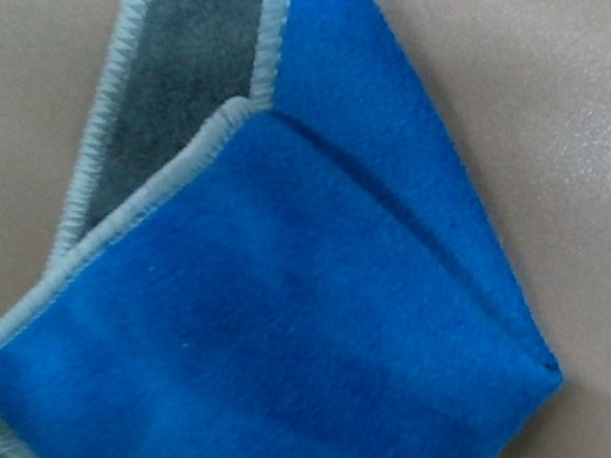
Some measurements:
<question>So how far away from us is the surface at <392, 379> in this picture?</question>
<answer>6.5 inches</answer>
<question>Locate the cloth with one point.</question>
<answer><279, 374></answer>
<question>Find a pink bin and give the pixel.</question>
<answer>There isn't a pink bin in this view.</answer>
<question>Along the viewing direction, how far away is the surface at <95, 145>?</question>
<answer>7.1 inches</answer>
